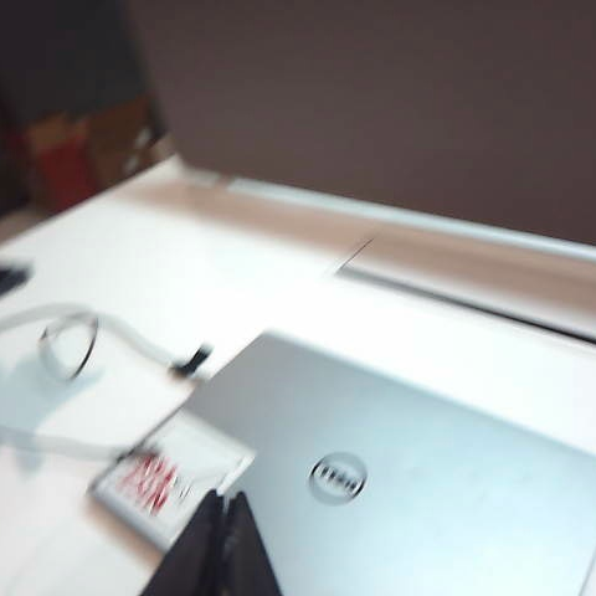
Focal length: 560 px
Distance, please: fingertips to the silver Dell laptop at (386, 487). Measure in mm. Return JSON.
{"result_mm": 331}
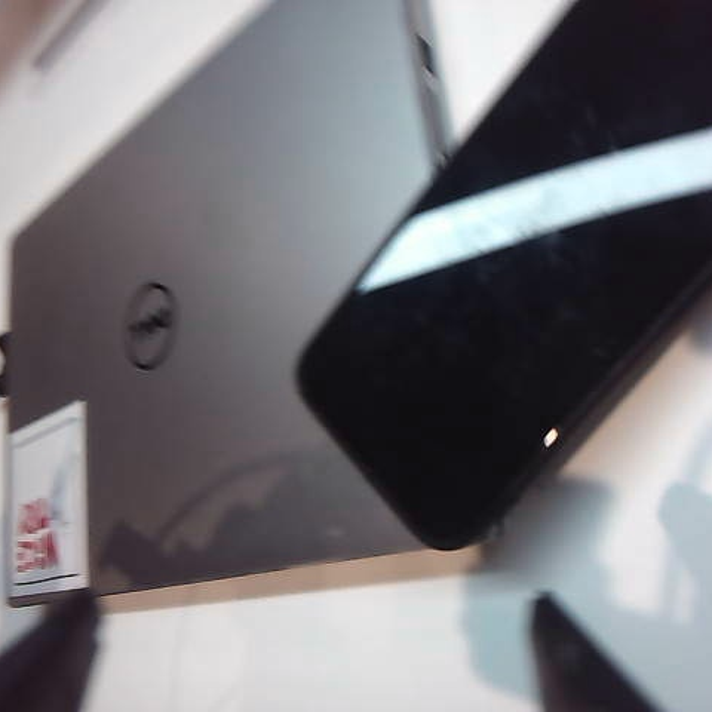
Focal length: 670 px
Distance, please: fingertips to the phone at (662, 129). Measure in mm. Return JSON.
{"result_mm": 142}
